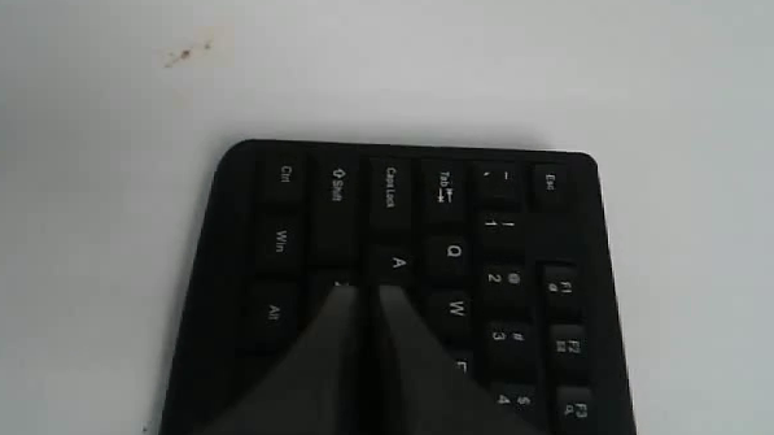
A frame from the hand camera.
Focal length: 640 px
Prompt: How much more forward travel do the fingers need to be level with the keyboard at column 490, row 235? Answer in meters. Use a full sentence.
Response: The approach-axis offset between the TCP and the keyboard at column 490, row 235 is 0.097 meters.

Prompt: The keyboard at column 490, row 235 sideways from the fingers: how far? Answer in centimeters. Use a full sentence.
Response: The sideways correction needed to align the end effector with the keyboard at column 490, row 235 is 4.5 centimeters to the right.

